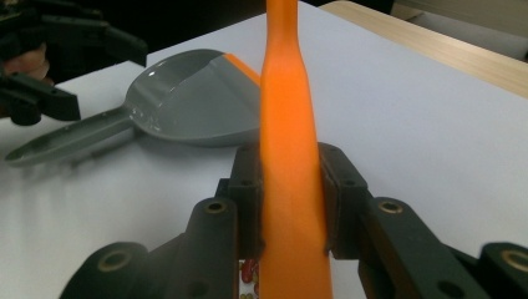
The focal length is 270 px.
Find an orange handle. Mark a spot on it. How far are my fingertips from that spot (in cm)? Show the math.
Where the fingertips would meet: pixel (284, 164), depth ≈ 11.2 cm
Orange handle: pixel (294, 275), depth ≈ 7.4 cm
Ahead = object depth - fingertip depth = 7.4 - 11.2 = -3.8 cm
Right of the fingertips ≈ 0.0 cm
Down from the fingertips ≈ 2.8 cm
Total distance = √(ahead² + right² + down²) = √((-3.8)² + 0.0² + 2.8²) = 4.7 cm
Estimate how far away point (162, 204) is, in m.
0.22
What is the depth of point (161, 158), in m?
0.26
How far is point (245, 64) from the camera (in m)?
0.36
